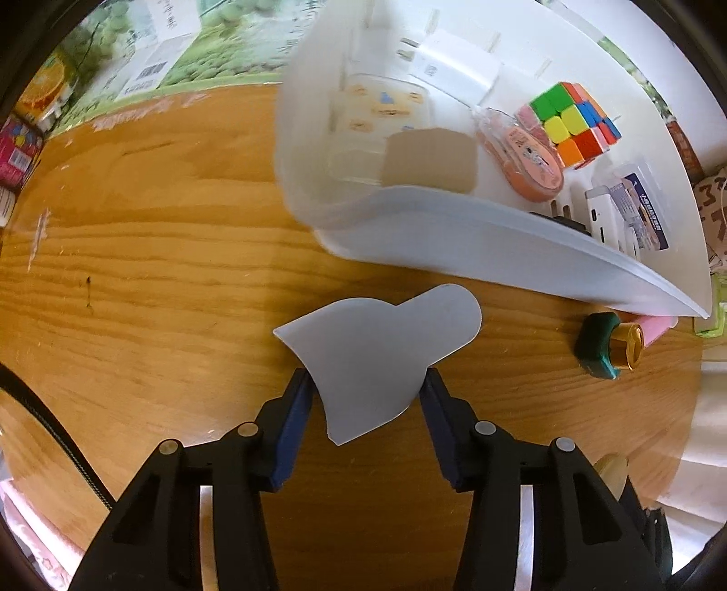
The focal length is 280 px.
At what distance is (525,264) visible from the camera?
0.089 m

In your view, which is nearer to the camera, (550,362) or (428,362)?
(428,362)

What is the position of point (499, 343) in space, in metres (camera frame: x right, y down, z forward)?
(0.076, 0.022, 0.142)

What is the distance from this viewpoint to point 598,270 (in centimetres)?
7.3

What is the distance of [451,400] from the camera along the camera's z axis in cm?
9.0

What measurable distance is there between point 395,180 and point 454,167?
0.020m

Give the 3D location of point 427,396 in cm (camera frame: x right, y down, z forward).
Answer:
(2.5, 3.7, 10.4)

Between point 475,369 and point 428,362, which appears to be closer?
point 428,362

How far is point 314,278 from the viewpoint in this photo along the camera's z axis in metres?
0.132

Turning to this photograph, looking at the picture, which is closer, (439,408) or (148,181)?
(439,408)

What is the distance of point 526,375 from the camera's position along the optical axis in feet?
0.470

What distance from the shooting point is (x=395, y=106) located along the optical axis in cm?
11.3

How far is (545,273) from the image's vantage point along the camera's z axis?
0.315ft

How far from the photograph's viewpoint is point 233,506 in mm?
45

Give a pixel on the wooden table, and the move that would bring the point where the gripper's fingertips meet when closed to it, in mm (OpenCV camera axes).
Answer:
[158,272], offset (-111, -52, -10)

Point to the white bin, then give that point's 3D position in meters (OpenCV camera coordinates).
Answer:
[455, 236], at (0.024, -0.018, 0.071)

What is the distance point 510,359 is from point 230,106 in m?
0.235

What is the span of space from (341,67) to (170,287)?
0.490 ft

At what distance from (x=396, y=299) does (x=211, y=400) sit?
0.350ft
